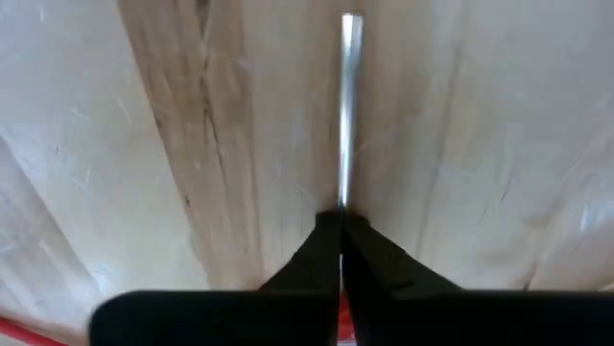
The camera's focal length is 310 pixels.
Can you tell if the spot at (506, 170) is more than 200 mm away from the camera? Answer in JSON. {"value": false}
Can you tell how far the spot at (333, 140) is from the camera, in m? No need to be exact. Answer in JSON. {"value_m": 0.08}
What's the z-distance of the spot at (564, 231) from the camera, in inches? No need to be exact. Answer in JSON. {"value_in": 4}
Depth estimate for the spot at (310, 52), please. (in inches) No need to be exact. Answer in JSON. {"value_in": 3}
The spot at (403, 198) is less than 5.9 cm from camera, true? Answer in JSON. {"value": false}
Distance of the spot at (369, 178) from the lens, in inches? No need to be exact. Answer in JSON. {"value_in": 3}
